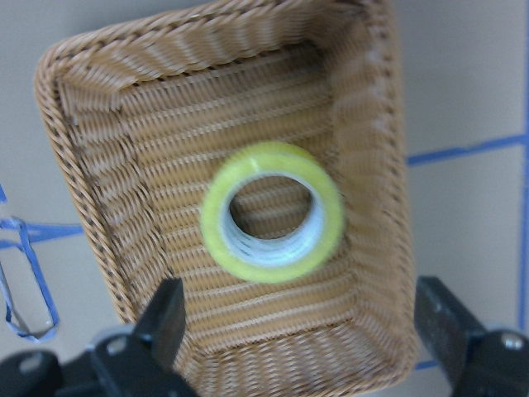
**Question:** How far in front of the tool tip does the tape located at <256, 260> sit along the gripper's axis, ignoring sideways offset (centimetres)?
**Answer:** Roughly 15.1 centimetres ahead of the tips.

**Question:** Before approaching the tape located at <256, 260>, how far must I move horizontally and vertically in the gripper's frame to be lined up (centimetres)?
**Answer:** Move 2.7 centimetres left and 4.5 centimetres down.

